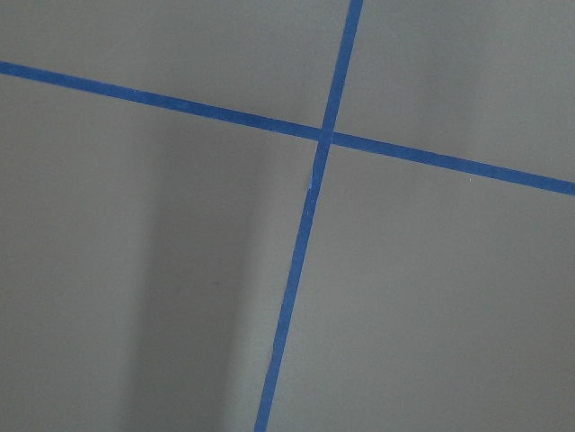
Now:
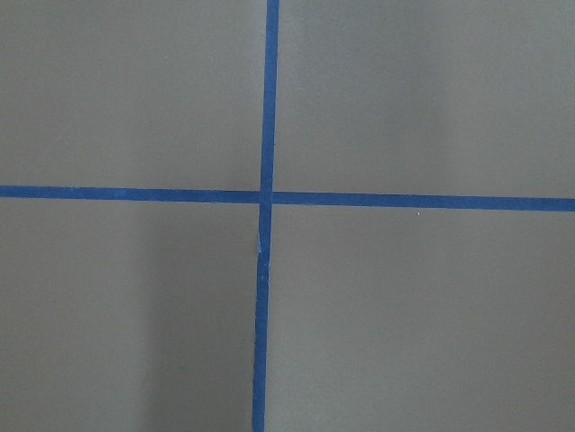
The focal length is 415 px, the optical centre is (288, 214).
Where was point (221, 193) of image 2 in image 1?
[283, 123]
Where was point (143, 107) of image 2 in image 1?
[219, 21]
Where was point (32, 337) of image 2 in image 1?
[76, 229]
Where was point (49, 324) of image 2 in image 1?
[95, 219]
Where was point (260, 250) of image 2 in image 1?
[310, 186]
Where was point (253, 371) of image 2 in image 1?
[283, 297]
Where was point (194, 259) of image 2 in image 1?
[245, 183]
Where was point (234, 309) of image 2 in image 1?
[275, 237]
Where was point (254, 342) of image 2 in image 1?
[289, 271]
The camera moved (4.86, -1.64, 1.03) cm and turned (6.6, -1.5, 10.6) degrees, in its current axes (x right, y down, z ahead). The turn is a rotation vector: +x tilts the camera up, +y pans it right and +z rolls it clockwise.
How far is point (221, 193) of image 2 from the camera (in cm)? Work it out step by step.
In image 1: (283, 123)
Lens distortion: small
With the camera's turn undone = (283, 123) rotated by (-6.6, 1.5, -10.6) degrees = (282, 173)
Disparity in x = 282 - 221 = 61 px
Pixels from centre = 282 - 288 = -6 px
Depth = (focal length · move right - pixels from centre · move ahead) / disparity = (415 · 4.86 - (-6) · 1.03) / 61 = (2016.9 - (-6.18)) / 61 = 2023.08 / 61 = 33.2 cm
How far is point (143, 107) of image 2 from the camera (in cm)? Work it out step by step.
In image 1: (219, 21)
Lens distortion: small
With the camera's turn undone = (219, 21) rotated by (-6.6, 1.5, -10.6) degrees = (204, 91)
Disparity in x = 204 - 143 = 61 px
Pixels from centre = 204 - 288 = -84 px
Depth = (focal length · move right - pixels from centre · move ahead) / disparity = (415 · 4.86 - (-84) · 1.03) / 61 = (2016.9 - (-86.52)) / 61 = 2103.42 / 61 = 34.5 cm
